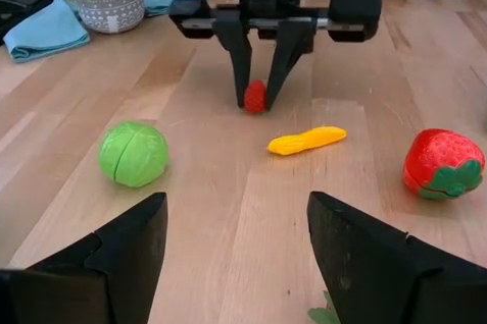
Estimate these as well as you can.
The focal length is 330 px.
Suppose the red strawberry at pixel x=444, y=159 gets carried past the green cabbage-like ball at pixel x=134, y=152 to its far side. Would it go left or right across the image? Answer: left
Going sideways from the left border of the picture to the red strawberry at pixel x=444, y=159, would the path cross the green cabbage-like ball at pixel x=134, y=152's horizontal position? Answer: yes
